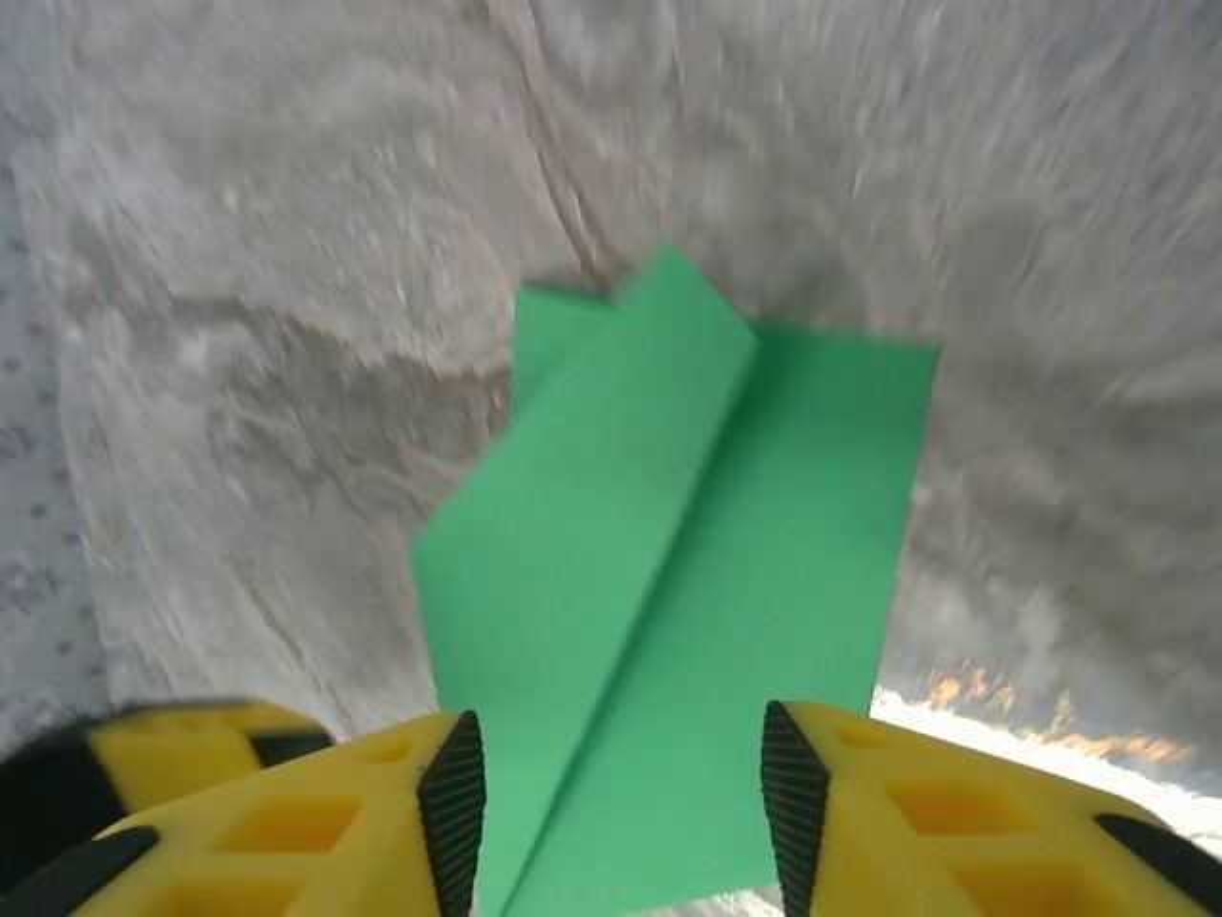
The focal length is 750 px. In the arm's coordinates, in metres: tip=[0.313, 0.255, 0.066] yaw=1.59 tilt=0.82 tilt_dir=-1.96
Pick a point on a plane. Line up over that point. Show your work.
Plane: pixel (669, 574)
Where the gripper would land: (825, 628)
Offset right in the image ≈ -0.034 m
Offset up in the image ≈ 0.004 m
Image right, in the arm's axes = (cos(yaw), sin(yaw)) = (cos(1.59), sin(1.59)) = (-0.019, 1.000)
Image up, in the arm's axes = (-sin(yaw), cos(yaw)) = (-1.000, -0.019)
Move = offset right × image right + offset up × image up = -0.034 × (-0.019, 1.000) + 0.004 × (-1.000, -0.019) = (-0.003, -0.034) m
Goal = tip + move = (0.313, 0.255) + (-0.003, -0.034) = (0.310, 0.221) m
Length of the move = √((-0.003)² + (-0.034)²) = 0.034 m
Already lined up (within 0.02 m)? 0.034 ≥ 0.02, so no
